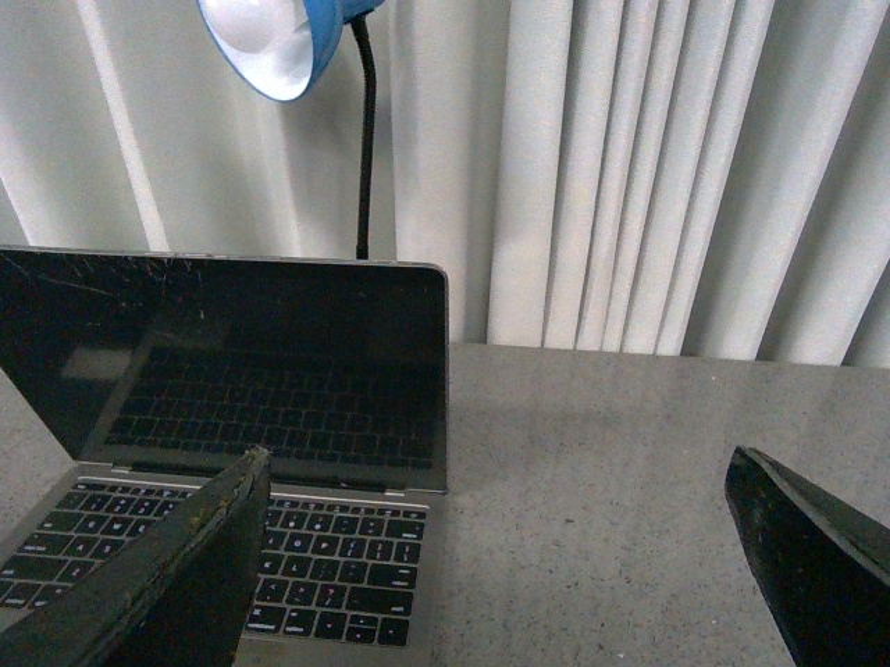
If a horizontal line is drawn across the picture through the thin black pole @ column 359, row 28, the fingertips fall below it.
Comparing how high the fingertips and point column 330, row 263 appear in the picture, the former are lower.
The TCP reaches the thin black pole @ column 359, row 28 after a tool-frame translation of 0.075 m to the left, 0.066 m up and 0.403 m forward.
